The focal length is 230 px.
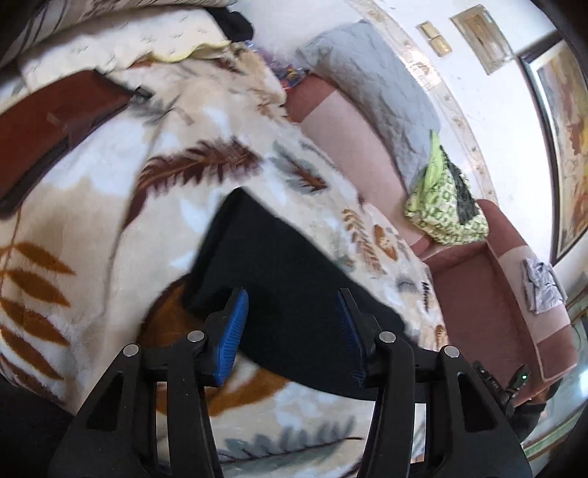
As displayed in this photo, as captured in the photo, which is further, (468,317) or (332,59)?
(468,317)

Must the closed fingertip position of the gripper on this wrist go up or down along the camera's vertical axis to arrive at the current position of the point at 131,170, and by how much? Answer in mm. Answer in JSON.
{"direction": "up", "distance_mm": 83}

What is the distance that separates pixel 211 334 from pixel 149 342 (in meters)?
0.052

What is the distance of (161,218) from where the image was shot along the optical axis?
0.129 metres

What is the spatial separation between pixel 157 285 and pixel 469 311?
1.000 m

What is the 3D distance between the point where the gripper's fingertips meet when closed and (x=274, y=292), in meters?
0.040

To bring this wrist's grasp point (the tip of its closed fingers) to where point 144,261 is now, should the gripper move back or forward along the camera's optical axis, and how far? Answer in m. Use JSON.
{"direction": "back", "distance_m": 0.021}

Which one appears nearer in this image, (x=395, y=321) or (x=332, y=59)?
(x=395, y=321)

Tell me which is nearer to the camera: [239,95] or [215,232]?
[215,232]

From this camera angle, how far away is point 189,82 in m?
0.195

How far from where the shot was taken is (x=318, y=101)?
1.828ft

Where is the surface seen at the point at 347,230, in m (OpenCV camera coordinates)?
(0.098, -0.017, 0.394)

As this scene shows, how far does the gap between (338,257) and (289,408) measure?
19.8 cm

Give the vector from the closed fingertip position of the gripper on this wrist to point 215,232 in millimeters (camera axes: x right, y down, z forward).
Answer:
(-56, -40, 30)

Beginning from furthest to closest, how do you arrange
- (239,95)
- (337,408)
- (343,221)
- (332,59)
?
(332,59)
(343,221)
(239,95)
(337,408)

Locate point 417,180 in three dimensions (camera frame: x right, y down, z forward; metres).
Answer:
(0.423, -0.202, 0.658)

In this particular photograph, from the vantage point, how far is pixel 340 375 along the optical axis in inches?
7.04

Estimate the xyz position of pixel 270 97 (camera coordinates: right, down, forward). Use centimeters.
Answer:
(-5.0, -34.0, 45.9)

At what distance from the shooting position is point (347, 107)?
57.1 centimetres

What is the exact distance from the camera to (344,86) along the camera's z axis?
535 millimetres

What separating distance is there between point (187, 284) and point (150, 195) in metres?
0.063

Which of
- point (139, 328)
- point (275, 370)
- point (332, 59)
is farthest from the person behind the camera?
point (332, 59)

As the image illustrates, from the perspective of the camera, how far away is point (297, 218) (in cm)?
27.8

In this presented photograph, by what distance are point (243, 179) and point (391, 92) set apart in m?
0.589

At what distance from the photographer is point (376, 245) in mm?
487

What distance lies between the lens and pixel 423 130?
59.3 cm

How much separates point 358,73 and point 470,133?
0.685 m
